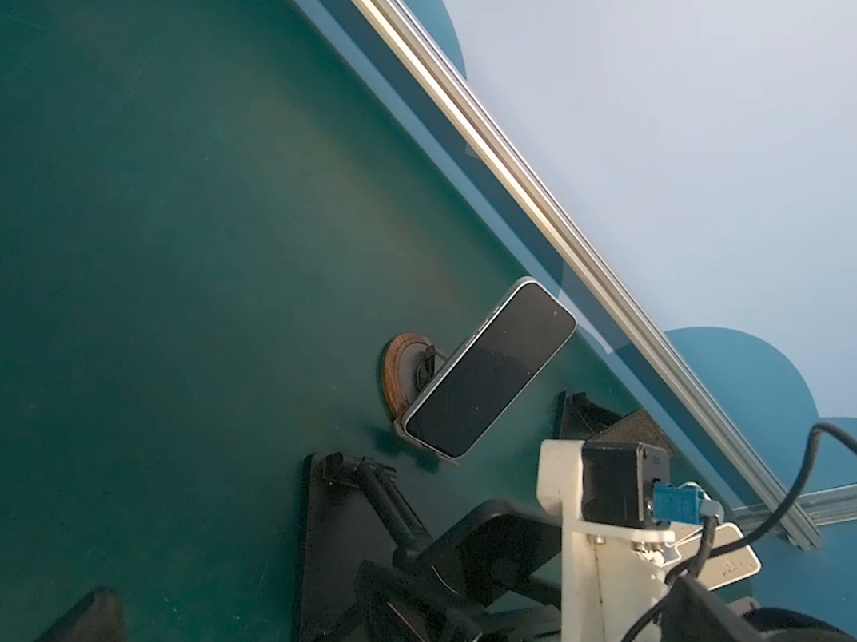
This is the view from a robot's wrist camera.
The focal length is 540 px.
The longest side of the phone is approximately 14.4 cm.
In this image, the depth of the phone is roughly 39.6 cm.
